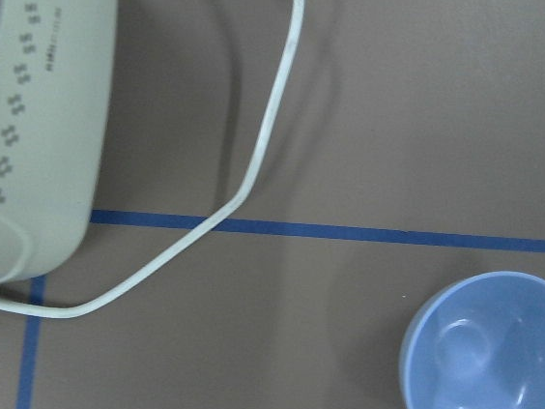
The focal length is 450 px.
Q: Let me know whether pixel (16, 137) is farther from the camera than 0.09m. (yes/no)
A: yes
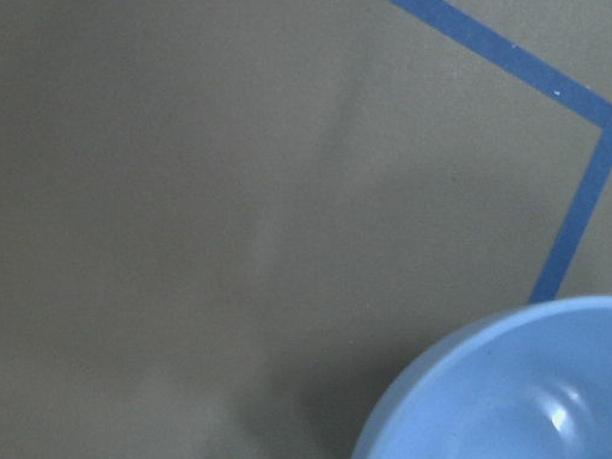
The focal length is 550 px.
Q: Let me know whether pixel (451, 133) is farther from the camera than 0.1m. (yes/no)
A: yes
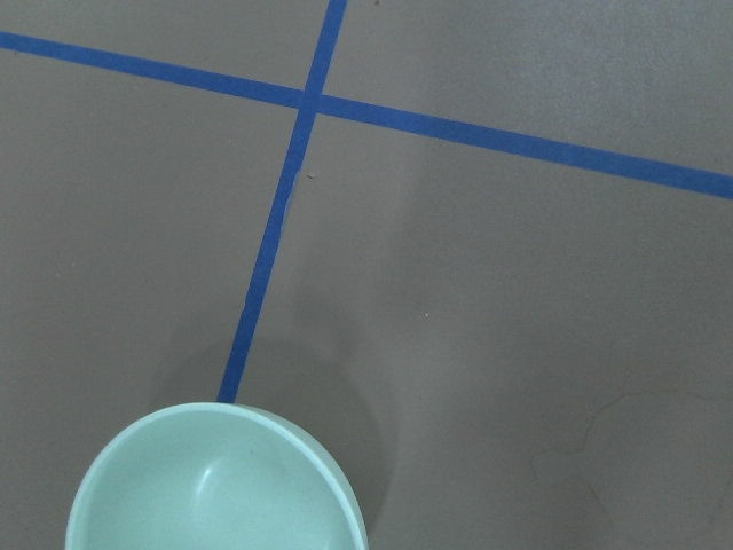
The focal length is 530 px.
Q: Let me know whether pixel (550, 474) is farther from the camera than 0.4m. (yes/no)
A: no
